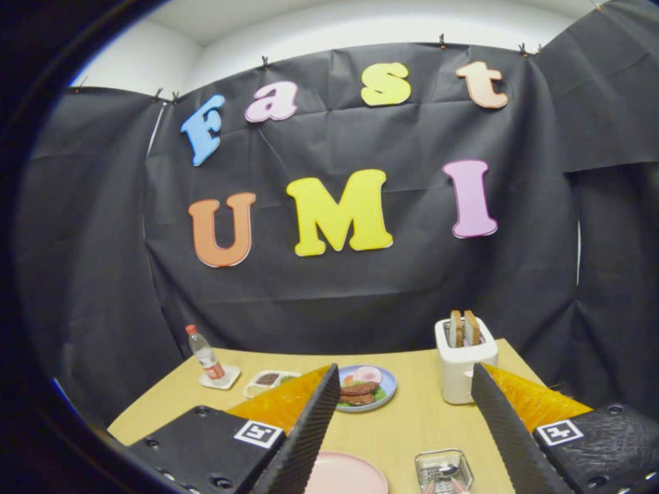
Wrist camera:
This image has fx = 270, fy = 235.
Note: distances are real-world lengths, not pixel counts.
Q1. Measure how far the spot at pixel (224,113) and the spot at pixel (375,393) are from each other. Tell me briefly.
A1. Roughly 1403 mm in a straight line.

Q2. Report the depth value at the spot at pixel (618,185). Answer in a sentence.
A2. That's 397 mm.

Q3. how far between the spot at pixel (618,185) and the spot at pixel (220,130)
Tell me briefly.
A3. Roughly 1563 mm.

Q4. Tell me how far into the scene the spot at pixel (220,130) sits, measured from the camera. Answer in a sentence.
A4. Its depth is about 1067 mm.

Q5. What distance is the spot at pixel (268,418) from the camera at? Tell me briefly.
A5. Somewhere near 85 mm.

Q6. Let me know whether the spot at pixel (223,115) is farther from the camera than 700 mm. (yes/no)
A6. yes

